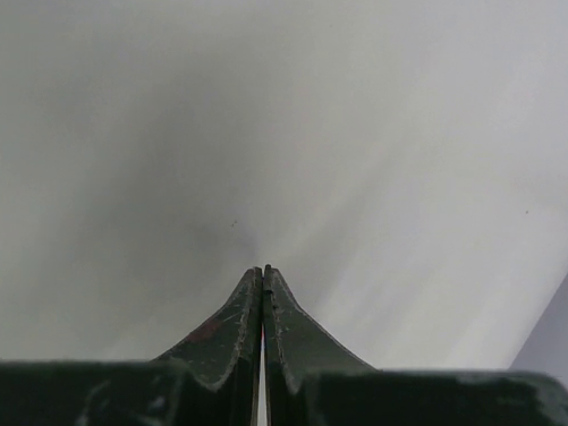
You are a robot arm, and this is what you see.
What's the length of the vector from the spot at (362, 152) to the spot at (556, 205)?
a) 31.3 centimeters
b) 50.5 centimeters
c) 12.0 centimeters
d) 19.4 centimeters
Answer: a
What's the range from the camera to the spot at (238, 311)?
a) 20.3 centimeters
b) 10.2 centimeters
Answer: b
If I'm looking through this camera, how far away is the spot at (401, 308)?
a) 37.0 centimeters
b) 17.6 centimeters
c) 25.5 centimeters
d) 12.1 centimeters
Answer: c
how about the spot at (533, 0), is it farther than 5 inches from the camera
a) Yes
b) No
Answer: a
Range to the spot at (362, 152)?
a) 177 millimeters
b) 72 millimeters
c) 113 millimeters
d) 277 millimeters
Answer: a
